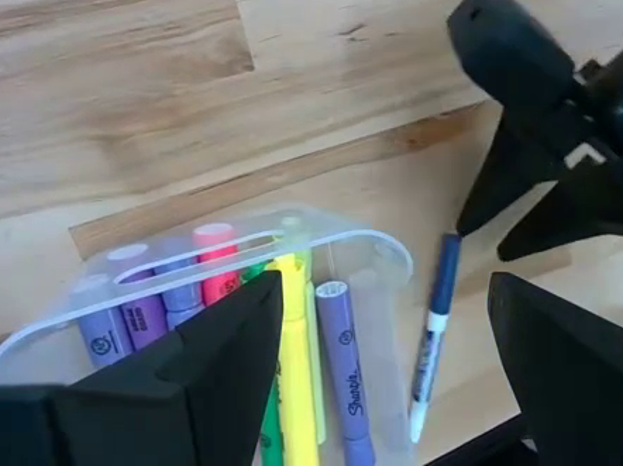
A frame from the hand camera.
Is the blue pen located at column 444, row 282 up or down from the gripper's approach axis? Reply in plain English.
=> It's down in the gripper's frame.
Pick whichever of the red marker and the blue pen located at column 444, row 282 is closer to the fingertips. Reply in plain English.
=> Closer one's the red marker.
